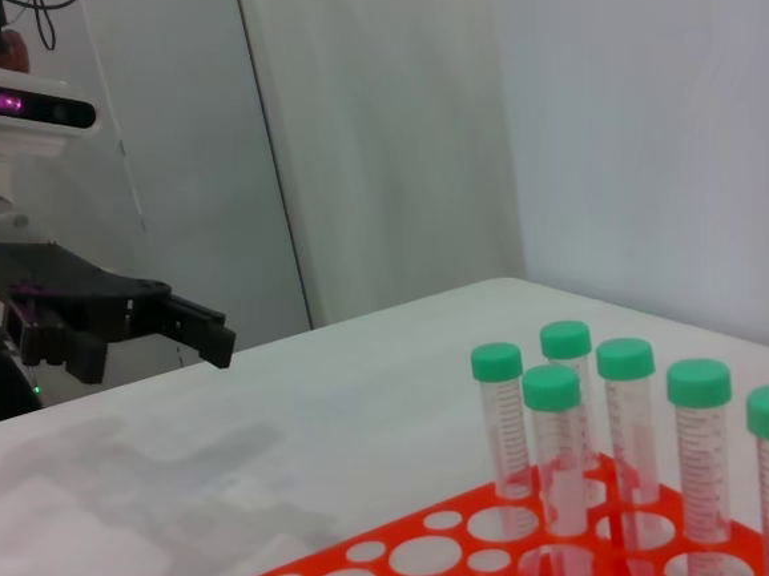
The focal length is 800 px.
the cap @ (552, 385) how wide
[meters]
Around 0.021 meters, I'd say.
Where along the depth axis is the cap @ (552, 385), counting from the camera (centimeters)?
That's 31.1 centimeters.
